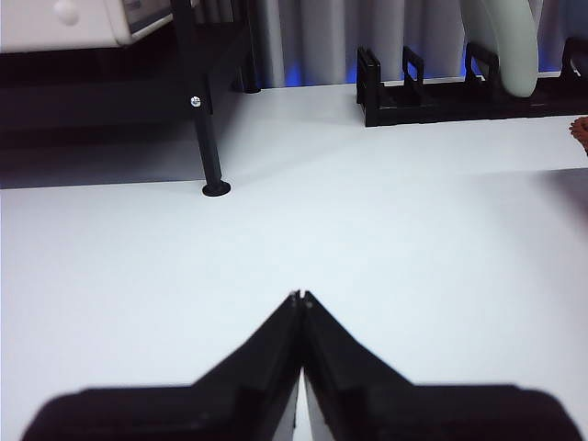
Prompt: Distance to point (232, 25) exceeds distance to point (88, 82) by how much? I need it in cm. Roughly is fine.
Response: 30

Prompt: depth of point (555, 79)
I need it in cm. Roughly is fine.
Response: 62

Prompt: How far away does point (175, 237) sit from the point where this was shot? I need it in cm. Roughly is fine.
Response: 36

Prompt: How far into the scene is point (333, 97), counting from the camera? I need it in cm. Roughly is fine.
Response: 68

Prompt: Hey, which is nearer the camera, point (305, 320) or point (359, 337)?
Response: point (305, 320)

